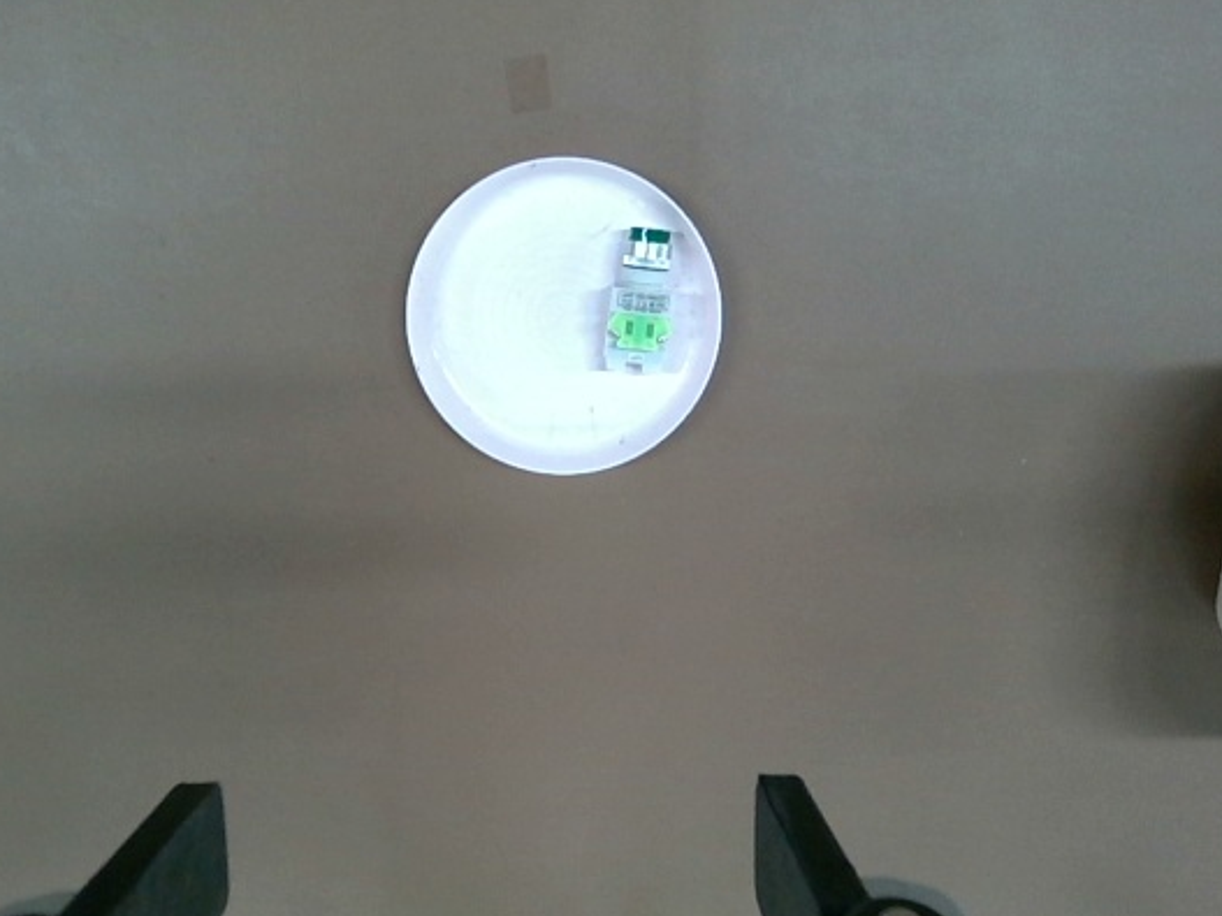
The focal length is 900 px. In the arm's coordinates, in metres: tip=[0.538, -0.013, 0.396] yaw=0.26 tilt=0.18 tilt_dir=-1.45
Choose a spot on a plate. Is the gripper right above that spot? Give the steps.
Plate: pixel (502, 360)
Where the gripper would land: (551, 388)
Error right in the image ≈ -0.029 m
Error up in the image ≈ 0.018 m
Image right, in the arm's axes = (cos(yaw), sin(yaw)) = (cos(0.26), sin(0.26)) = (0.966, 0.257)
Image up, in the arm's axes = (-sin(yaw), cos(yaw)) = (-0.257, 0.966)
Move = error right × image right + error up × image up = -0.029 × (0.966, 0.257) + 0.018 × (-0.257, 0.966) = (-0.033, 0.010) m
Target = tip + move = (0.538, -0.013) + (-0.033, 0.010) = (0.505, -0.003) m
Length of the move = √((-0.033)² + 0.010²) = 0.034 m
Lined up (within 0.02 m)? 0.034 ≥ 0.02, so no
